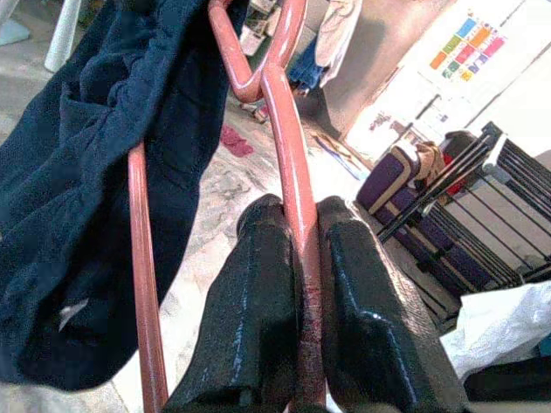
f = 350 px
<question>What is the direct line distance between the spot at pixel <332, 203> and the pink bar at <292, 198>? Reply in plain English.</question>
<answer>Measured in 3D, the distance from the spot at pixel <332, 203> to the pink bar at <292, 198> is 1 centimetre.</answer>
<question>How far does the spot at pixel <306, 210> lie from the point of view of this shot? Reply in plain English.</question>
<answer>The photo places the spot at pixel <306, 210> at a depth of 8 centimetres.</answer>
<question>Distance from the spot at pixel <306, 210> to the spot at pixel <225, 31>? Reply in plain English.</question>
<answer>The spot at pixel <306, 210> lies at a distance from the spot at pixel <225, 31> of about 9 centimetres.</answer>
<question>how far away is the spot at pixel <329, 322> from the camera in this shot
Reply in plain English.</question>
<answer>The spot at pixel <329, 322> has a depth from the camera of 7 centimetres.</answer>
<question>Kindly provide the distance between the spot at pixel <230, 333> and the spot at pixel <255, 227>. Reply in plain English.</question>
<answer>Between the spot at pixel <230, 333> and the spot at pixel <255, 227>, the distance is 2 centimetres.</answer>
